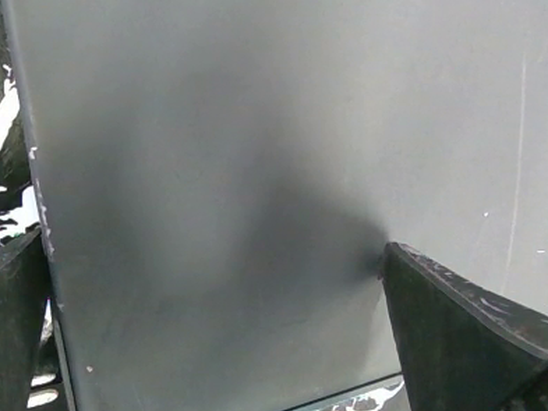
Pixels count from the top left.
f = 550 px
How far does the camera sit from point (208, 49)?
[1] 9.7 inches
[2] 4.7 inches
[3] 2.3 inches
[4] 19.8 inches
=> 2
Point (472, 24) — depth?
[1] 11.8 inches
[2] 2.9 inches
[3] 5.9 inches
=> 3
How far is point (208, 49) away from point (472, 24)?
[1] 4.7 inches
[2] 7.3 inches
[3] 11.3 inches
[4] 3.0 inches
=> 4
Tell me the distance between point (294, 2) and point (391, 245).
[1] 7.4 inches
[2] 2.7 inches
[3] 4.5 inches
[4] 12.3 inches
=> 2
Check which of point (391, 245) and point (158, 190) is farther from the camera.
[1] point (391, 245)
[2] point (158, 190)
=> 1
